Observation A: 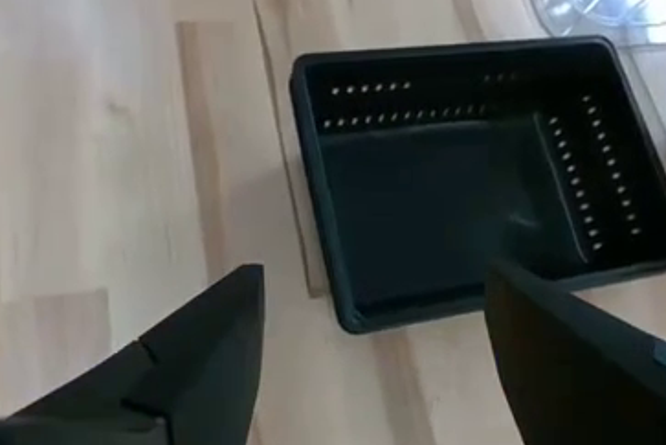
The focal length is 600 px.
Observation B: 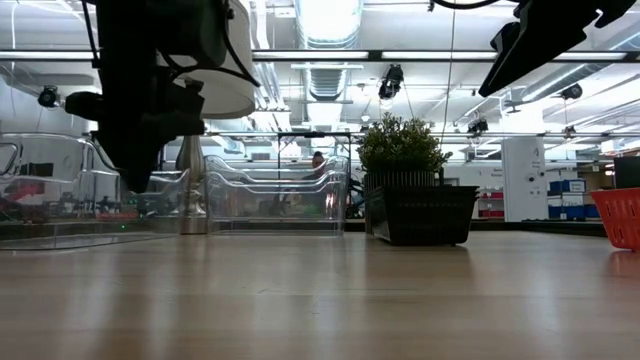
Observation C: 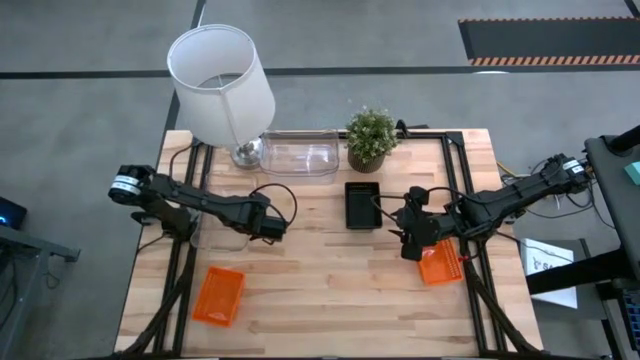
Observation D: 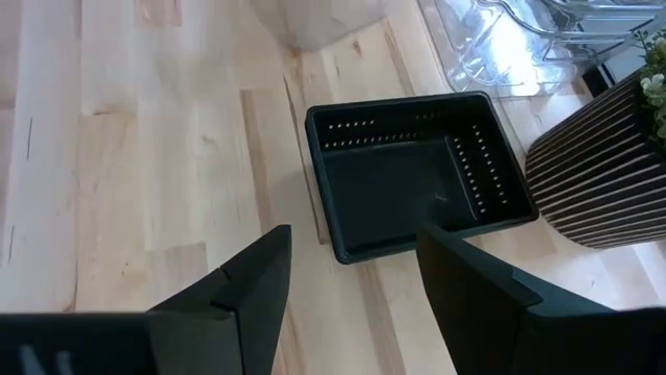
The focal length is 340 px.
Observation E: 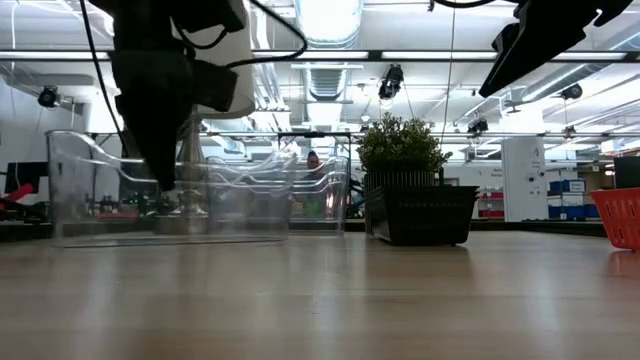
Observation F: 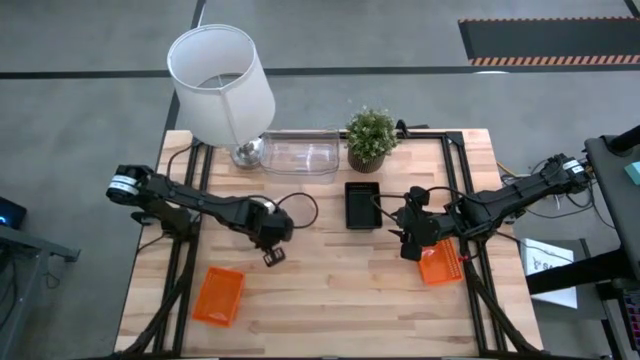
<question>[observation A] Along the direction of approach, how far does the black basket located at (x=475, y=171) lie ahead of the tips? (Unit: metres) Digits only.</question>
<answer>0.189</answer>
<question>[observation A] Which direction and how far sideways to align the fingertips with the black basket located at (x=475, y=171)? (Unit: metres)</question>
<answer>right by 0.060</answer>
